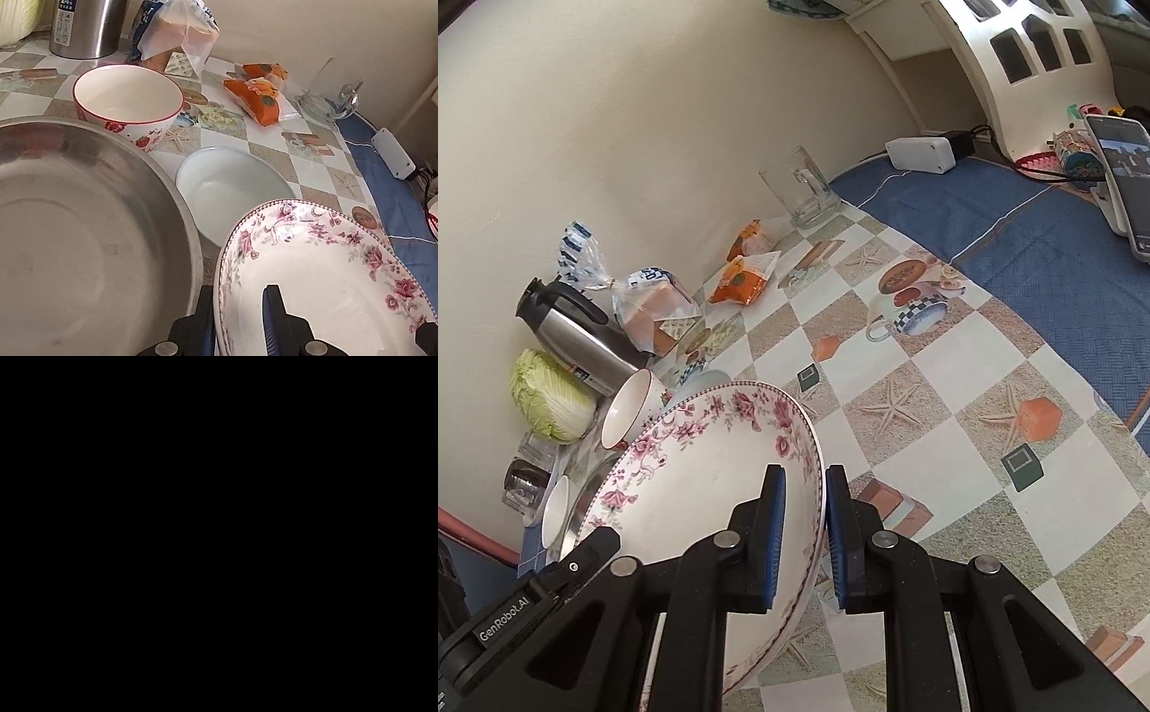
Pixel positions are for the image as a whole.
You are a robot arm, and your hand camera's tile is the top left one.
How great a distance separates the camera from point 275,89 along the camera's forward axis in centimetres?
44.6

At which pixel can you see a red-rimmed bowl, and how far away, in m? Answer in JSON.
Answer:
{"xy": [127, 103], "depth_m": 0.327}

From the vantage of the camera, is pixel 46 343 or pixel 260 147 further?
pixel 260 147

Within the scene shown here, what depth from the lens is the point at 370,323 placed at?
0.16 metres

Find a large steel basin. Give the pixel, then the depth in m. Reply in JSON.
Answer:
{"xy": [35, 254], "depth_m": 0.167}

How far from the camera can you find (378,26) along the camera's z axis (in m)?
0.51

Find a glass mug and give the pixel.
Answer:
[328, 93]

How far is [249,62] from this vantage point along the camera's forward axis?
58.7cm

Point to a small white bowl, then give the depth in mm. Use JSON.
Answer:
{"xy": [233, 187], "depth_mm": 279}

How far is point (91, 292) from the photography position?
166 mm

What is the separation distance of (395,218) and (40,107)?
54.8cm

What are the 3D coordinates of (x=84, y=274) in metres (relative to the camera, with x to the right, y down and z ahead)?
(-0.092, 0.061, 0.172)

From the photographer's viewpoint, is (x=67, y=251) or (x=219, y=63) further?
(x=219, y=63)

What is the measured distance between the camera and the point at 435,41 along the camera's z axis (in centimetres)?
50.6

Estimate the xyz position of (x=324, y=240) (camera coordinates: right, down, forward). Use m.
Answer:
(0.071, 0.041, 0.183)

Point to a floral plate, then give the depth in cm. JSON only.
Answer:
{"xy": [328, 268], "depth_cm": 17.9}

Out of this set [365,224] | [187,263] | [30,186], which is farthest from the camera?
[365,224]

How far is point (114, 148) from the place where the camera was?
21.9cm

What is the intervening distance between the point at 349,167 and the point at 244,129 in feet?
0.66

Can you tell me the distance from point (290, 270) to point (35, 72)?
422mm

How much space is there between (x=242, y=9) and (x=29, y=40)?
40.3 centimetres

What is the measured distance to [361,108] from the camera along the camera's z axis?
0.66 m
